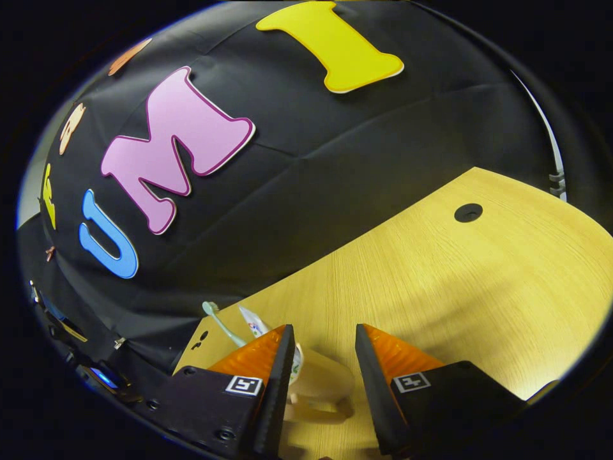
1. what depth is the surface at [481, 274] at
Roughly 0.17 meters from the viewpoint.
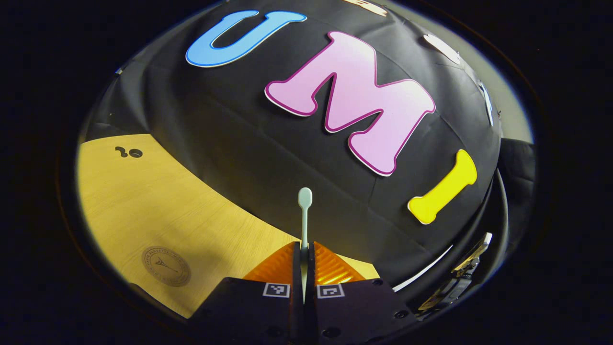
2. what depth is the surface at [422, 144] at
Roughly 0.31 meters from the viewpoint.
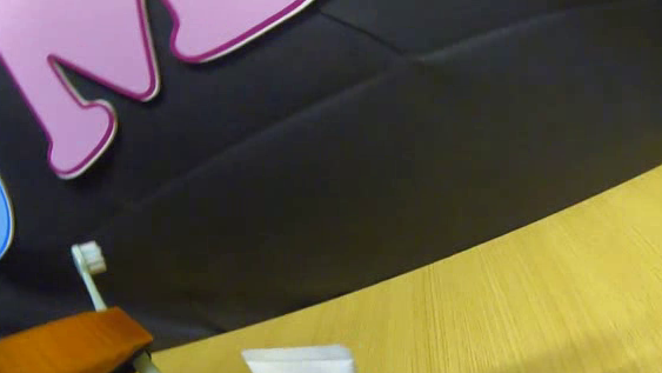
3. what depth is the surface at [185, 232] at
Roughly 0.42 meters from the viewpoint.
